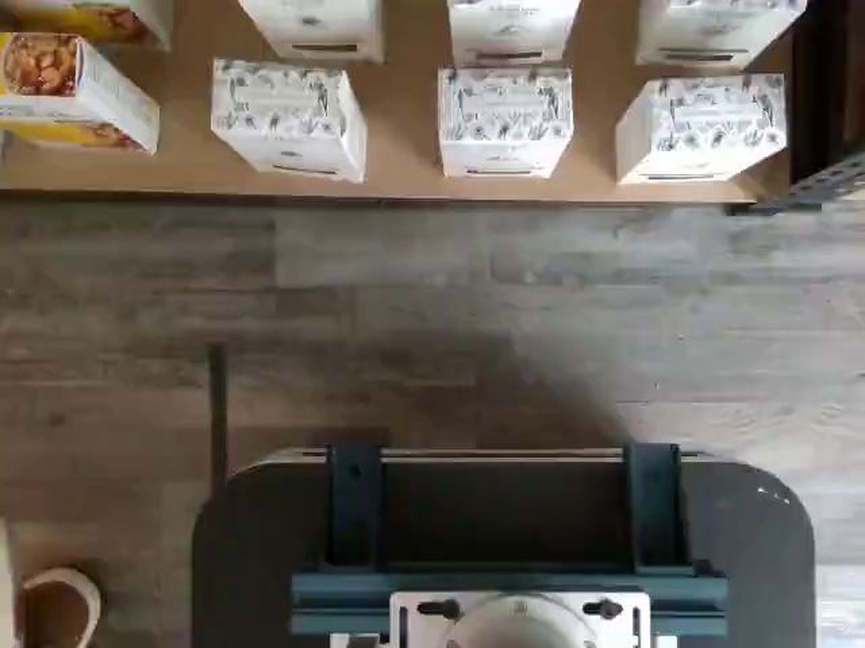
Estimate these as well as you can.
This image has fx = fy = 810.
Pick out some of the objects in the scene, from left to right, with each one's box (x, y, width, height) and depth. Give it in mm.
yellow food box: [0, 32, 159, 121], 744 mm
white patterned box: [211, 59, 157, 123], 753 mm
white patterned box: [438, 68, 135, 110], 750 mm
white patterned box: [449, 0, 131, 66], 840 mm
white patterned box: [616, 74, 172, 110], 746 mm
white patterned box: [637, 0, 170, 69], 822 mm

